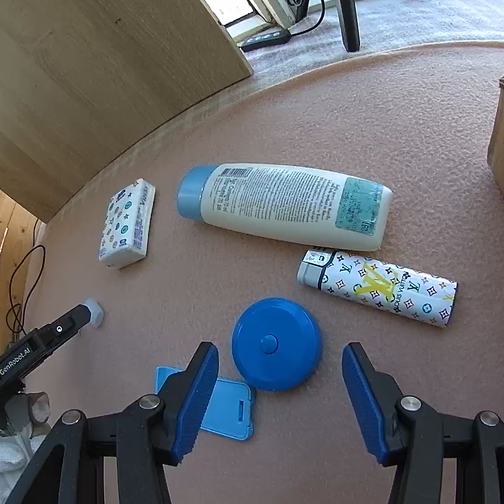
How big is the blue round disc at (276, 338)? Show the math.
True size ≈ 4.9 cm
Edge pixels: (276, 297), (276, 390)
Size in pixels = 390 - 297 = 93 px
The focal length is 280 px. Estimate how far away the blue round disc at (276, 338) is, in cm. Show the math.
Distance = focal length * true size / size in pixels = 280 * 4.9 / 93 = 14.8 cm
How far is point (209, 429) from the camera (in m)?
0.15
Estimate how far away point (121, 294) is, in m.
0.23
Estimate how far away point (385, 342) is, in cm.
12.9
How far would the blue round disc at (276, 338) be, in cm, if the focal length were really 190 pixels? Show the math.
Distance = focal length * true size / size in pixels = 190 * 4.9 / 93 = 10.0 cm
